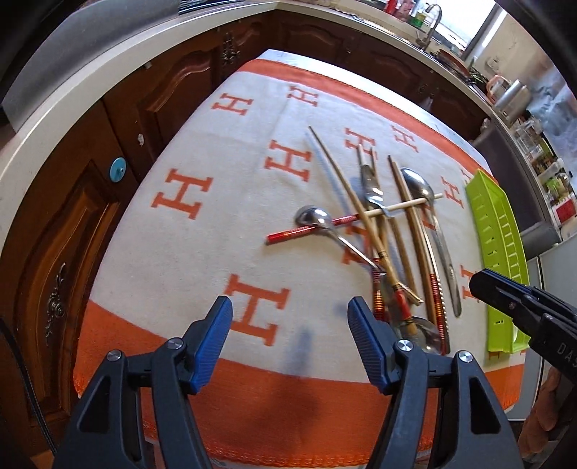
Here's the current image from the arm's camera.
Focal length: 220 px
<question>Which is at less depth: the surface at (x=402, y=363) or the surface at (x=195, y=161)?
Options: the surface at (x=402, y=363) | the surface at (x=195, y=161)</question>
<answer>the surface at (x=402, y=363)</answer>
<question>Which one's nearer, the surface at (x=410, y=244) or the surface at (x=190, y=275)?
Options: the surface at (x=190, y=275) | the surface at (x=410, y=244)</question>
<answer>the surface at (x=190, y=275)</answer>
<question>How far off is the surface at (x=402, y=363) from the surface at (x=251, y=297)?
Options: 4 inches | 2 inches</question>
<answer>4 inches</answer>
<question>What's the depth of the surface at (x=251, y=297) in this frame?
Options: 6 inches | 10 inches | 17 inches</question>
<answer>6 inches</answer>
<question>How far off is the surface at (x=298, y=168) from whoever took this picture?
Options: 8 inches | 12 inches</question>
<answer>8 inches</answer>
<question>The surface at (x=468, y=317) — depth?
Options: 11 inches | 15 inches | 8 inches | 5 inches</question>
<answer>8 inches</answer>
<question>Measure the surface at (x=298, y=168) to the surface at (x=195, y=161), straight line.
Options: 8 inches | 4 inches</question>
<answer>4 inches</answer>
